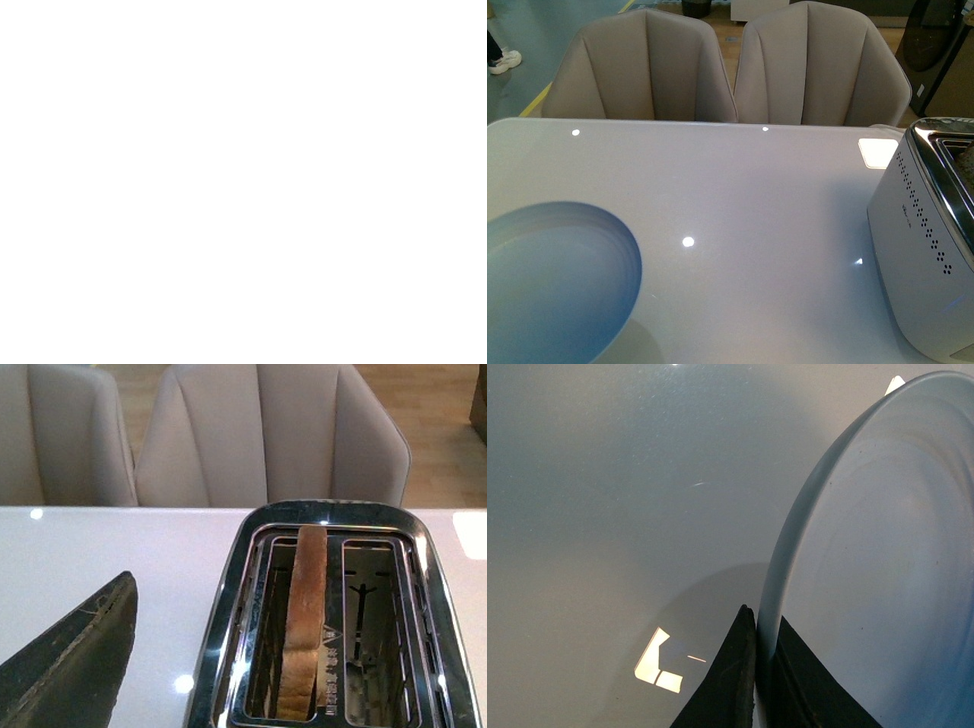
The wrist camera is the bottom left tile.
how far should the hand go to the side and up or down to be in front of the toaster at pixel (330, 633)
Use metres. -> right: 0.02 m, then down: 0.14 m
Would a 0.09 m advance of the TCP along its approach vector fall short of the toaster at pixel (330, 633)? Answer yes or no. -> yes
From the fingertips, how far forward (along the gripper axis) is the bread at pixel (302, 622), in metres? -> about 0.10 m
